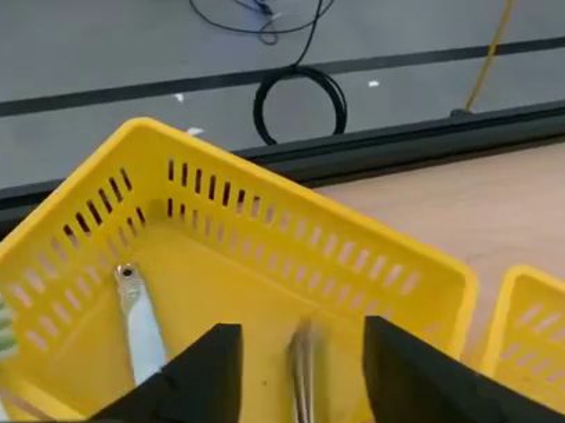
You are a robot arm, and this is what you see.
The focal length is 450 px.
If this photo were mirrored by mistake, on which side of the slim silvery stick at (303, 401) would the pale tube at (141, 332) appear, right or left?
right

Because of the pale tube at (141, 332), which side of the frame is the risky lane, left or right?
left

If objects in the photo were listed from top to bottom, which of the slim silvery stick at (303, 401) or the pale tube at (141, 332) would come later?
the slim silvery stick

